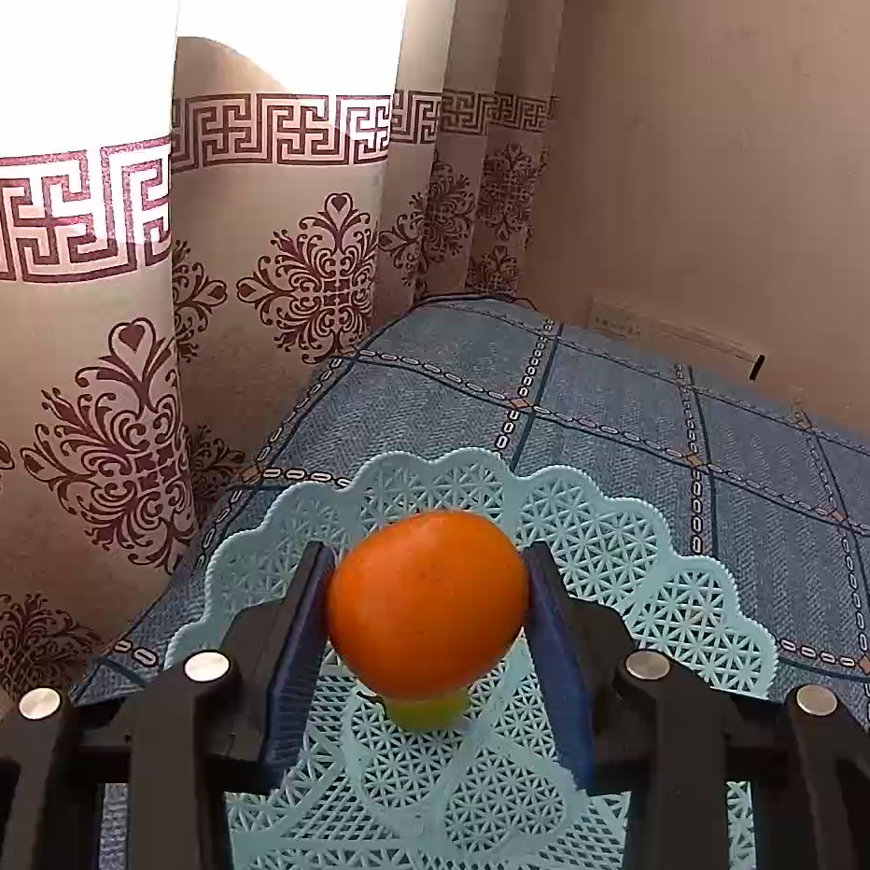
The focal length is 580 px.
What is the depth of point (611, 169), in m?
1.078
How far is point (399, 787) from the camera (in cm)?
18.0
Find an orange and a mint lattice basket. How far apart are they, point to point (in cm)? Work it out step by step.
Orange: pixel (427, 601), depth ≈ 9.9 cm
Mint lattice basket: pixel (442, 866), depth ≈ 15.6 cm
Difference in the image plane ≈ 12.5 cm
Depth difference = 15.6 - 9.9 = 5.7 cm
Straight-line distance = √(difference in the image plane² + depth difference²) = √(12.5² + 5.7²) = 13.7 cm
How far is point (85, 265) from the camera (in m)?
0.181
